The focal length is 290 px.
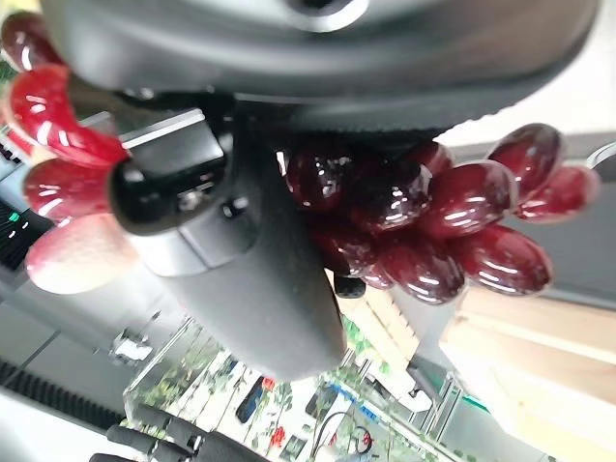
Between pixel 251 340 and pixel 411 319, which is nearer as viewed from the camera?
pixel 251 340

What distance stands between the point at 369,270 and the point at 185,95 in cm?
8.1

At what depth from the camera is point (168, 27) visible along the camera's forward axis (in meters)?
0.043

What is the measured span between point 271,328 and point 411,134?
2.83 inches

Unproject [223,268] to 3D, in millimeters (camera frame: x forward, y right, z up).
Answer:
(63, -18, -8)

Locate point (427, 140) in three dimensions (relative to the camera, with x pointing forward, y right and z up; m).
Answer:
(0.101, 0.041, 0.031)

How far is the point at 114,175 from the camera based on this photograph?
5.9 centimetres

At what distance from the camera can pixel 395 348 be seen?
2.814 ft

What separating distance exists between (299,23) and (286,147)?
2.20 inches

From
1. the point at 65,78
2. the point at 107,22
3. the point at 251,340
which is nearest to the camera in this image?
the point at 107,22

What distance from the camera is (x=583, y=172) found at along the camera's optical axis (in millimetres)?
105

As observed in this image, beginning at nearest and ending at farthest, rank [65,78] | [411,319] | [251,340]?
[251,340] < [65,78] < [411,319]

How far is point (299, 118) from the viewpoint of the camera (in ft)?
0.215

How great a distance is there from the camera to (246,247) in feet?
0.205

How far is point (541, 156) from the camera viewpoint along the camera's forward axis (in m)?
0.101

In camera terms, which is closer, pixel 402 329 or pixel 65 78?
pixel 65 78

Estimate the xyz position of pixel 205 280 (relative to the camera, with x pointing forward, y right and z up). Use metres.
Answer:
(0.064, -0.022, -0.011)

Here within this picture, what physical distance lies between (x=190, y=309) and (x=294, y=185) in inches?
1.99

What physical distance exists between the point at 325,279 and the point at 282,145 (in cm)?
4.5

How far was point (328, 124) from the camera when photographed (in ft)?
0.218

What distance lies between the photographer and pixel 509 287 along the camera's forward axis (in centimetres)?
10.1

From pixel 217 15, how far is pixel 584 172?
5.05 inches

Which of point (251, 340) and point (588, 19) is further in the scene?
point (251, 340)
